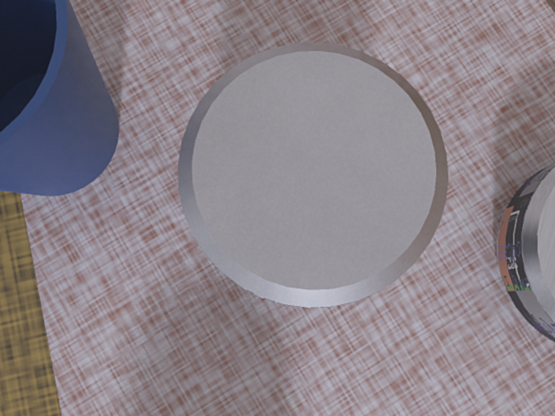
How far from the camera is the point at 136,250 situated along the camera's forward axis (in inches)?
10.29

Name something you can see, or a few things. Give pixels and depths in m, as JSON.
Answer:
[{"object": "can", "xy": [312, 174], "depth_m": 0.142}]

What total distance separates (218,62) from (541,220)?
0.15m

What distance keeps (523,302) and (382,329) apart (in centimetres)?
5.8

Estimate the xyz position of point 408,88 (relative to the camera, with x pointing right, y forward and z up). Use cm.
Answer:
(3.2, 14.7, 2.9)

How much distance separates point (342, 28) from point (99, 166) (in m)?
0.13

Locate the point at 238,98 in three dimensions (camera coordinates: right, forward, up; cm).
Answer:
(-0.9, 14.5, 2.6)

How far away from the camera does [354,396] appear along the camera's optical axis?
25.2cm

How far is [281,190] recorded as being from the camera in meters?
0.14

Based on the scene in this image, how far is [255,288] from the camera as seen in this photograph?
141 millimetres

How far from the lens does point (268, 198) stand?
141mm

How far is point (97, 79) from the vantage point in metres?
0.21

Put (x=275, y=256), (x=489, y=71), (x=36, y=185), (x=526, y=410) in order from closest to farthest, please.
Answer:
(x=275, y=256)
(x=36, y=185)
(x=526, y=410)
(x=489, y=71)

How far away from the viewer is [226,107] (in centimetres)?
14.5

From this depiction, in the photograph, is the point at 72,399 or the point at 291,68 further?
the point at 72,399

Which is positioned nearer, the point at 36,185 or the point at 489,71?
the point at 36,185

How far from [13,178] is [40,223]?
2.81 inches

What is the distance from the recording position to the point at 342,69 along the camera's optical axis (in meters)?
0.15
